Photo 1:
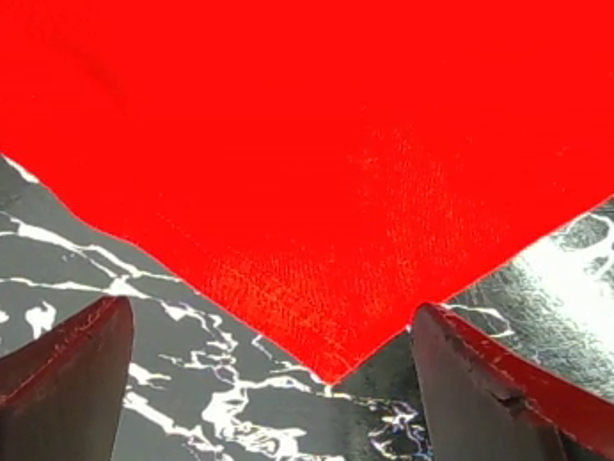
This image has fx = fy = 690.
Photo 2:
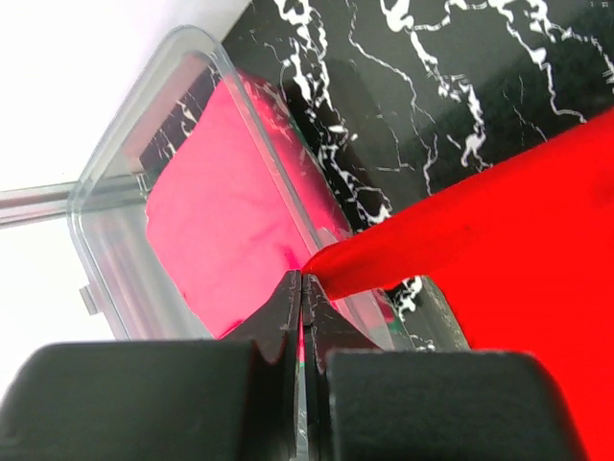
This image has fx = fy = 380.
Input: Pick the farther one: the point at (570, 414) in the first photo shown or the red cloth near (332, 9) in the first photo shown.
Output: the red cloth near (332, 9) in the first photo shown
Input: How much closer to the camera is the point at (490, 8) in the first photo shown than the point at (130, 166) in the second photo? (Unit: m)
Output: 0.284 m
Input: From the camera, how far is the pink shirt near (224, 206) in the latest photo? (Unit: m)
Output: 0.313 m
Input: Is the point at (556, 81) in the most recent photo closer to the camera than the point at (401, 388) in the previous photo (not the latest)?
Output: yes
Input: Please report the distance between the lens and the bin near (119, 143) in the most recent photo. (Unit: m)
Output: 0.326 m
